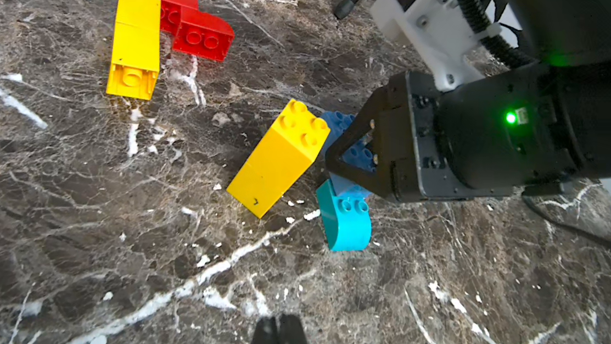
Operator: Do you think the yellow brick @ (282, 156) is too wide for the gripper fingers if they open to 6 centimeters? (yes/no)
Robot: no
Operator: Tell me the move, in the camera's own directions (left/right, up/down, forward/back), that brings the blue brick @ (345, 211) to where the yellow brick @ (282, 156) is.
Robot: left 4.8 centimeters, up 4.3 centimeters and back 5.5 centimeters
